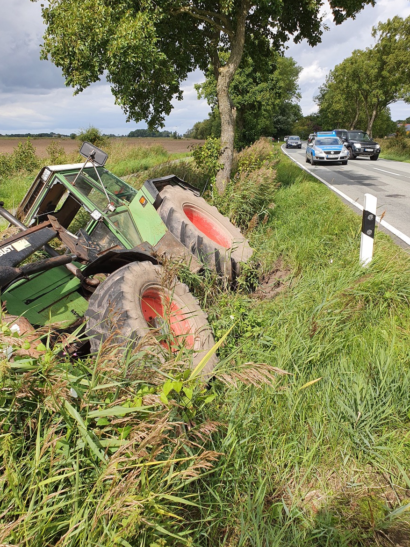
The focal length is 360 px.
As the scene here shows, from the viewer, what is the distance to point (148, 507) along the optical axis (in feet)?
5.20

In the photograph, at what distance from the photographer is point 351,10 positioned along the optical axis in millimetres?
9013

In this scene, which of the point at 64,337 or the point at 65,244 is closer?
the point at 64,337

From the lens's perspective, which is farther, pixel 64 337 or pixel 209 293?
pixel 209 293

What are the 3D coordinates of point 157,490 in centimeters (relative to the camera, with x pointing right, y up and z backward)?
(-23, -104, -170)

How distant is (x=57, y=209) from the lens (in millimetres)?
5122

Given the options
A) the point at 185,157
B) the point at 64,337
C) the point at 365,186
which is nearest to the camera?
the point at 64,337

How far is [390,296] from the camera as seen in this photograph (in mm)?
3782

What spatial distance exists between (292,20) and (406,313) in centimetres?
1017

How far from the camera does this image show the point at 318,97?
79.8 metres

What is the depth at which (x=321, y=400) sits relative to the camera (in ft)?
8.80

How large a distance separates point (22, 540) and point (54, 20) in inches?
365

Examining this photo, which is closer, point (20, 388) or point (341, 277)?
point (20, 388)

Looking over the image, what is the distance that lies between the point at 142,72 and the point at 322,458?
28.4ft

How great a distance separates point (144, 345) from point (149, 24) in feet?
25.4

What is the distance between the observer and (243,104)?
29855 mm

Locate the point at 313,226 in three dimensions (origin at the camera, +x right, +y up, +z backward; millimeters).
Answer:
(1934, 824, -6343)

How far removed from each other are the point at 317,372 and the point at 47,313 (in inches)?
105

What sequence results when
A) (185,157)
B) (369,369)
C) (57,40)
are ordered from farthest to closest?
(185,157) > (57,40) > (369,369)

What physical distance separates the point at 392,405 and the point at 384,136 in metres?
64.0

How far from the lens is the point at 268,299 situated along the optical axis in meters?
4.44

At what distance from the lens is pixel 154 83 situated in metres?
9.36

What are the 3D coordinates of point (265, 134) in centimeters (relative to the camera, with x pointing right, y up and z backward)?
(897, 2068, -5319)
